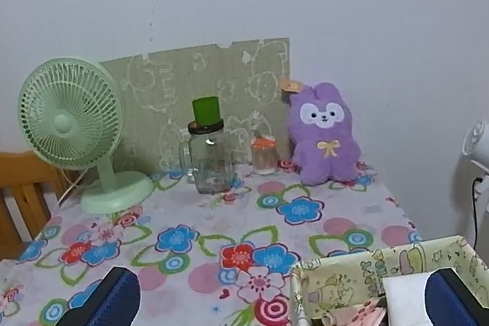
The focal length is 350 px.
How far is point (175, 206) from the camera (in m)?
0.669
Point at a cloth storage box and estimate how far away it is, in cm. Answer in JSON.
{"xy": [404, 263], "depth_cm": 34.9}
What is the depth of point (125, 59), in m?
0.713
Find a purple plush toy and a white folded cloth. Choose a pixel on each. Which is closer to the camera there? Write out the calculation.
Purple plush toy: at (327, 135), depth ≈ 69.8 cm
White folded cloth: at (410, 320), depth ≈ 26.1 cm
Compare the depths: 26.1 < 69.8
Closer to the camera: white folded cloth
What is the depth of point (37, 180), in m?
0.764
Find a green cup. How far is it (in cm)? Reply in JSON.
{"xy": [206, 111], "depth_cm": 64.8}
